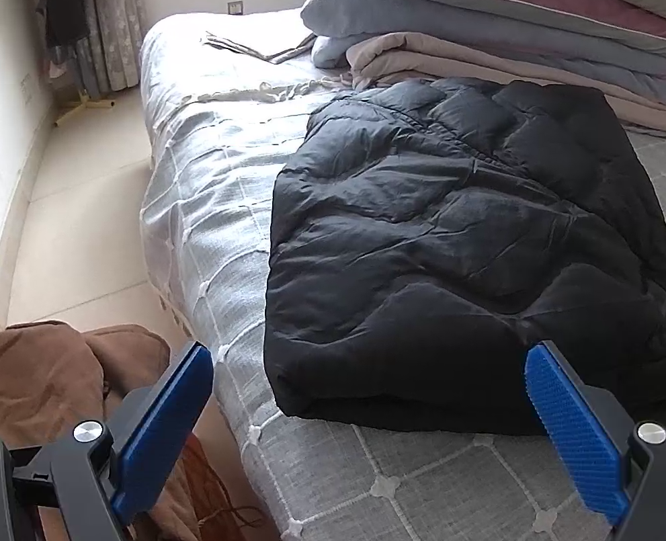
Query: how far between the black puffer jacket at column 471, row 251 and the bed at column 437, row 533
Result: 15.2 cm
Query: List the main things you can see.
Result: Bed, folded black quilted item, stacked bedding, brown fabric, curtain, tiled floor, gripper jaws.
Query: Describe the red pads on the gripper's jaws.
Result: The pads are blue, not red, and have a ridged texture.
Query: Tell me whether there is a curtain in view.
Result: Yes, at the upper left.
